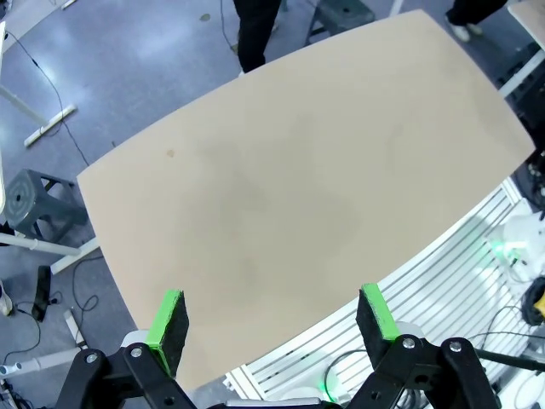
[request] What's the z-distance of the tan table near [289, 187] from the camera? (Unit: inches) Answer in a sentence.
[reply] The tan table near [289, 187] sits 26.6 inches from the camera.
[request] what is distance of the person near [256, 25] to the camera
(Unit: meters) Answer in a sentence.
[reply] The person near [256, 25] appears at a camera distance of 1.232 meters.
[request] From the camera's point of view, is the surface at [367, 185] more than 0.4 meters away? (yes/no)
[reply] yes
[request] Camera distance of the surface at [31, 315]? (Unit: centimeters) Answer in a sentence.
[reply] The distance between the lens and the surface at [31, 315] is 143.1 centimeters.
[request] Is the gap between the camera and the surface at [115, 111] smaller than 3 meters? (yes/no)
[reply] yes
